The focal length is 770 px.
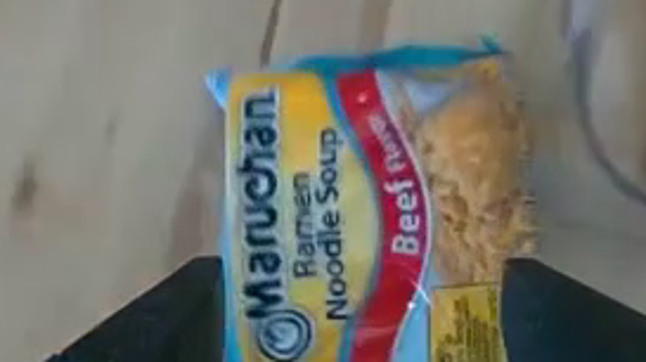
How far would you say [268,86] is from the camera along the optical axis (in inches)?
10.79

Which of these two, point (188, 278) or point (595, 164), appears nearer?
point (188, 278)

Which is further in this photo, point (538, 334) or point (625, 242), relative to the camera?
point (625, 242)

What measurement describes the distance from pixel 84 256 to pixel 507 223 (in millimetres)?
159

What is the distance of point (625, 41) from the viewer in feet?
1.02

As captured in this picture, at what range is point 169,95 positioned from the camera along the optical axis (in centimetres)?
30.5

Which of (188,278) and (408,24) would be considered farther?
(408,24)

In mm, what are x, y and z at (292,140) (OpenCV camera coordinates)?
(-11, -14, 268)

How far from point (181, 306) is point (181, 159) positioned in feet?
0.72

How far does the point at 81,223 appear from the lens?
0.30m

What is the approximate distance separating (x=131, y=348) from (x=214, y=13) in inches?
9.88

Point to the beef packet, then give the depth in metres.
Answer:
[375,237], 0.262 metres

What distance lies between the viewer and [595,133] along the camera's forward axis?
30.3cm

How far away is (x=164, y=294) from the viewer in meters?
0.09

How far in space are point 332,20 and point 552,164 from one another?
0.341 feet

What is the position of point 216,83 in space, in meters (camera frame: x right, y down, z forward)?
(-0.042, -0.038, 0.298)

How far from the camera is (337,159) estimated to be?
0.27m

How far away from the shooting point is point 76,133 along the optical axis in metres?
0.30
